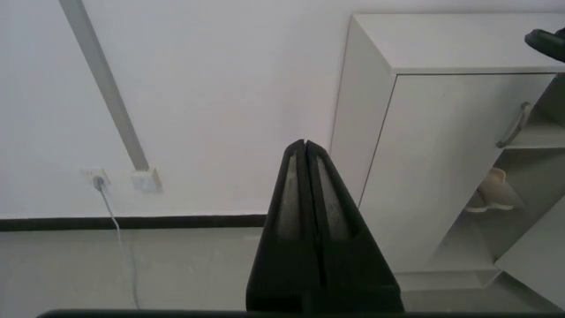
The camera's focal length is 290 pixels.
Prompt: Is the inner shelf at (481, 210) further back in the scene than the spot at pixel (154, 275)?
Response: no

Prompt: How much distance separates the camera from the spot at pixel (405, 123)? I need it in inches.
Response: approx. 18.9 inches

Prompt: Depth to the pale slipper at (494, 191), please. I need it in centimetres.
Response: approx. 81.3 centimetres

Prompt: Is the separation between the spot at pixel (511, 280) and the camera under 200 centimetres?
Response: yes

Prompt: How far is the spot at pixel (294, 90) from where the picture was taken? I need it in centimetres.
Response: approx. 75.3 centimetres

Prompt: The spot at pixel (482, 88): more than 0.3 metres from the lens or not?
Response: yes

